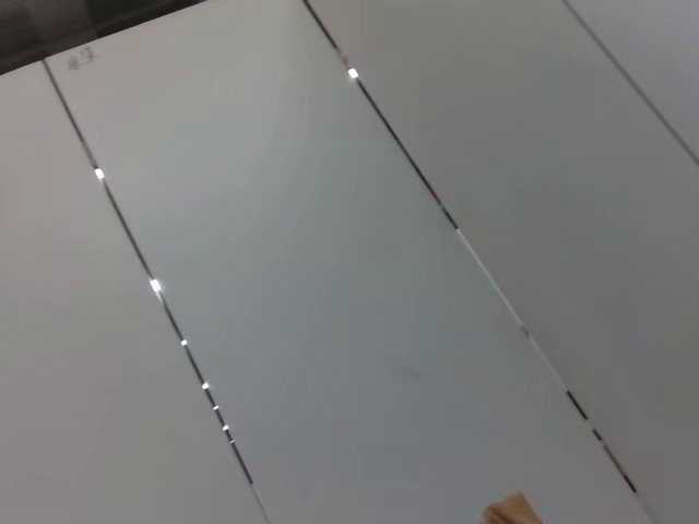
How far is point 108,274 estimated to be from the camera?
855mm

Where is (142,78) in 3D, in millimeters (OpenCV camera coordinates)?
(-311, -269, 966)

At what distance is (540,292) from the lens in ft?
2.900

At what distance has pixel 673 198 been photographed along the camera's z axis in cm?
89.9

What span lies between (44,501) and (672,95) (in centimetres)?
95.1

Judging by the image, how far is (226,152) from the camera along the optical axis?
0.939 metres

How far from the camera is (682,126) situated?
0.914m

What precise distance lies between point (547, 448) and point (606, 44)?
571 millimetres

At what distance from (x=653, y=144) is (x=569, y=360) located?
1.058ft

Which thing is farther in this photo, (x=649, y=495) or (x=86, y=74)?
(x=86, y=74)

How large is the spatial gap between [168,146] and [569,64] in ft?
1.897

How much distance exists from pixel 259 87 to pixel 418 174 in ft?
0.883

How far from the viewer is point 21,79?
944 mm

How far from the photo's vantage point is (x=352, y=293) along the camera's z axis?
0.884 meters

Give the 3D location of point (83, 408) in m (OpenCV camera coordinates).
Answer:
(-0.326, 0.174, 0.797)

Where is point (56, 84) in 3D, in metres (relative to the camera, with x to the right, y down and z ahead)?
(-0.426, -0.254, 0.946)

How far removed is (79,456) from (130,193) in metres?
0.343

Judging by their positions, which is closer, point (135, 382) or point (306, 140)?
point (135, 382)

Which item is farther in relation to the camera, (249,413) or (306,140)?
(306,140)

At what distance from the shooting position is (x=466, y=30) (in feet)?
3.198

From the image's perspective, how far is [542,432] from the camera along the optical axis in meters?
0.844
